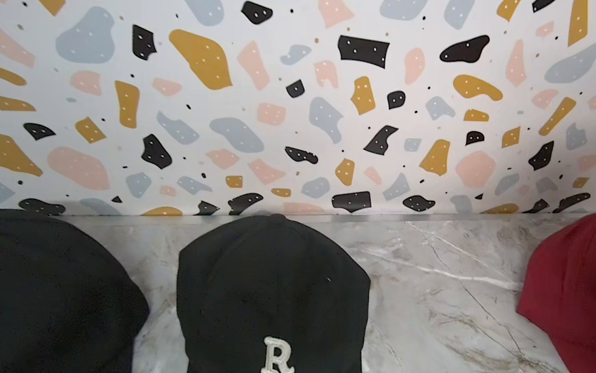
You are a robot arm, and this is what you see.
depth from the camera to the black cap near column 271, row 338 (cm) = 29.0
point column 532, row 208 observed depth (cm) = 50.2
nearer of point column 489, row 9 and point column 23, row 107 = point column 489, row 9
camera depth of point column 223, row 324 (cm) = 30.6
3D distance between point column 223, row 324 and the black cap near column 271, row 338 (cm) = 4.5
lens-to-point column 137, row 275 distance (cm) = 42.9
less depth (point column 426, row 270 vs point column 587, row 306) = point column 587, row 306
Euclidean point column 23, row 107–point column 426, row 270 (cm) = 46.4
